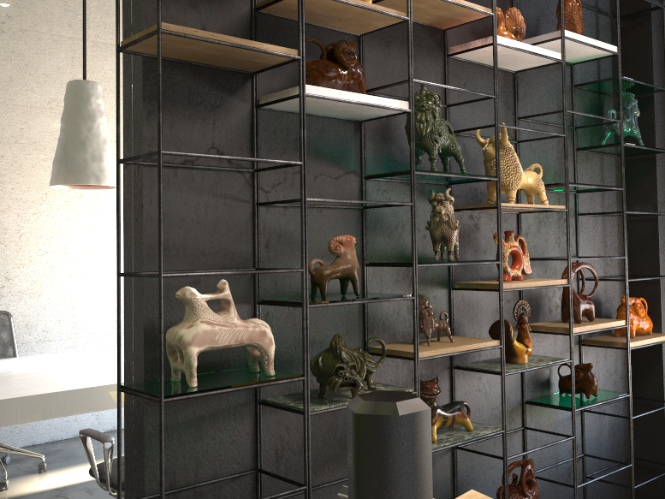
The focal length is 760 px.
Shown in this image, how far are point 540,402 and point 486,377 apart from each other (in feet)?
1.08

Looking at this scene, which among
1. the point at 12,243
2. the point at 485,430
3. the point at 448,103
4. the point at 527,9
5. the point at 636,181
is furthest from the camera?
the point at 636,181

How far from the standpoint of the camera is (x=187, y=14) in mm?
2434

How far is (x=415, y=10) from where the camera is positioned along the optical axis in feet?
9.74

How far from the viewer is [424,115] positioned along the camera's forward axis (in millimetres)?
2838

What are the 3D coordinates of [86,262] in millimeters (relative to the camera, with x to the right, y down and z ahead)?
(-732, 37, 2290)

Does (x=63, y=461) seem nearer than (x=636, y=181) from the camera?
Yes

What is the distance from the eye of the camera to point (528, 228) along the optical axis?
3606 mm

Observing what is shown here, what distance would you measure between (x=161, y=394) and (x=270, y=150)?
956 millimetres

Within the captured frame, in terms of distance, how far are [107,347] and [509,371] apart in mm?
1592

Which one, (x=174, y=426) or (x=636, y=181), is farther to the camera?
(x=636, y=181)

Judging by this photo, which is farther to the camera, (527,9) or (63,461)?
(527,9)

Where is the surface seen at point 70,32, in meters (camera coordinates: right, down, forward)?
(-0.78, -0.65, 2.26)

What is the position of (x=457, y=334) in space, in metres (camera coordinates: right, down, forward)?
(0.54, 0.36, 3.26)

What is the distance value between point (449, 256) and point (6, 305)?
1.55 meters

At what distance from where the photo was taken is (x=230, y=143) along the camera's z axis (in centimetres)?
254

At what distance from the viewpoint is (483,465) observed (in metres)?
3.36

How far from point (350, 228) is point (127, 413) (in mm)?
1037

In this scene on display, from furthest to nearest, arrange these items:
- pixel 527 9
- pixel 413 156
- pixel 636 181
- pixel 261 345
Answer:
pixel 636 181 > pixel 527 9 > pixel 413 156 > pixel 261 345

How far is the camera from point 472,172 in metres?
3.34

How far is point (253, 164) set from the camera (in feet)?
8.49

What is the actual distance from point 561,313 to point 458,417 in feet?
3.07

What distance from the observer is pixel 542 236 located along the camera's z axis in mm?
3678
